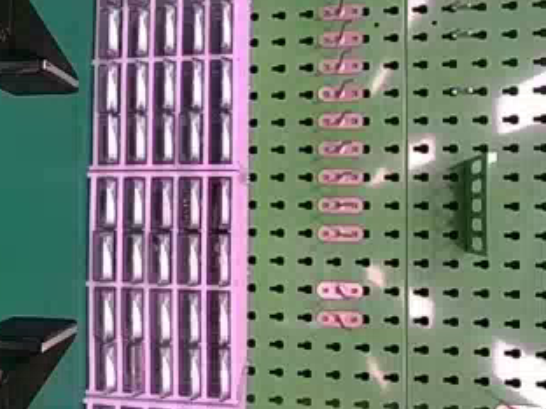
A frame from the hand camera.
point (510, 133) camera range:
671 millimetres
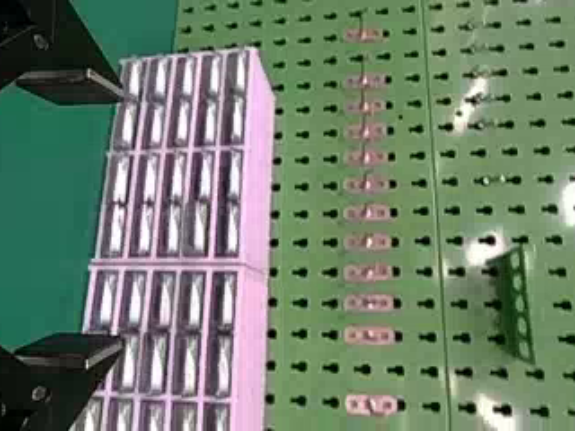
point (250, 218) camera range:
556 millimetres
